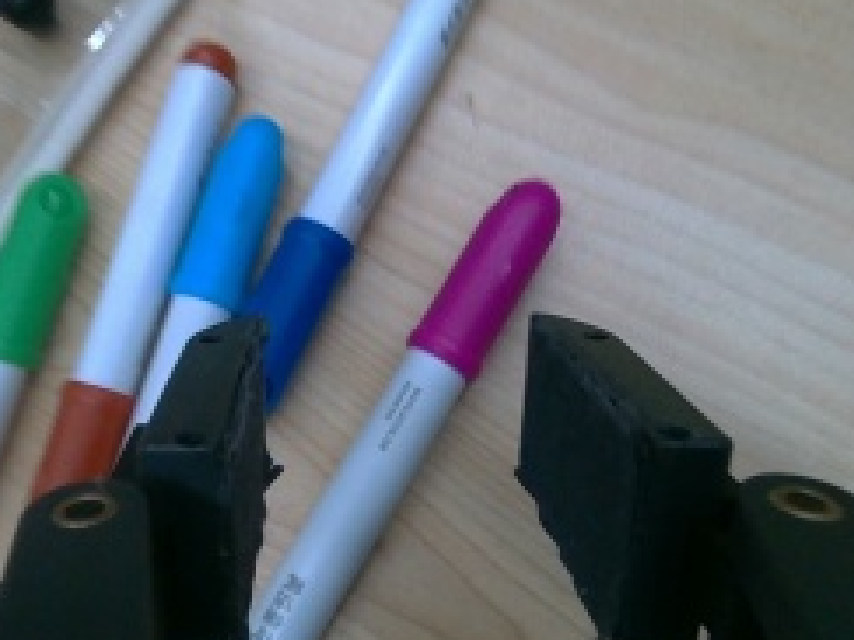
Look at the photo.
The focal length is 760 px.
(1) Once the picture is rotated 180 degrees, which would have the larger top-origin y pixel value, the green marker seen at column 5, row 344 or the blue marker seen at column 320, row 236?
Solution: The blue marker.
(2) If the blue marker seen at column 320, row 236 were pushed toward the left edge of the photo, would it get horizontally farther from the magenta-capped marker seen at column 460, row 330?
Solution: Yes.
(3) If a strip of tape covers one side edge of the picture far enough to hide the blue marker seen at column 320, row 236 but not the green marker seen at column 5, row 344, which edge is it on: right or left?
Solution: Right.
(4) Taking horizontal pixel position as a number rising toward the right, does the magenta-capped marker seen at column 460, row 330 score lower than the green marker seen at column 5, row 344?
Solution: No.
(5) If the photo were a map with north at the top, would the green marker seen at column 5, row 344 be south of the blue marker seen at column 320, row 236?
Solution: Yes.
